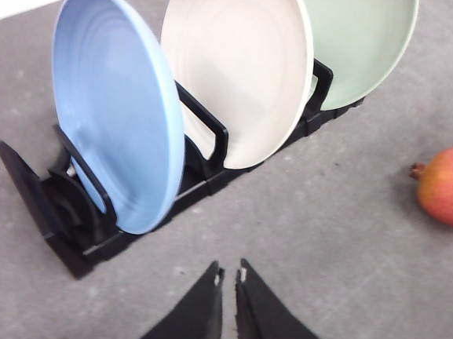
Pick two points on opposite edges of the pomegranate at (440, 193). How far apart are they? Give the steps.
True span ≈ 7.0 cm
Edge pixels: (440, 152), (440, 222)
Apparent span = 222 - 152 = 70 px
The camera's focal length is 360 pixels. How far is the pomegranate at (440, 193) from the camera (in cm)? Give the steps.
Distance from the camera = focal length · true span / apparent span = 360 · 7.0 / 70 = 36.0 cm
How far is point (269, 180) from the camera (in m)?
0.406
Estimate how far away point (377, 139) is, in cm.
44.6
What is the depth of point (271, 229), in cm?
36.7
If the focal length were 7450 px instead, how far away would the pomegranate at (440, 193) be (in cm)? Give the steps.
Distance from the camera = focal length · true span / apparent span = 7450 · 7.0 / 70 = 745.0 cm
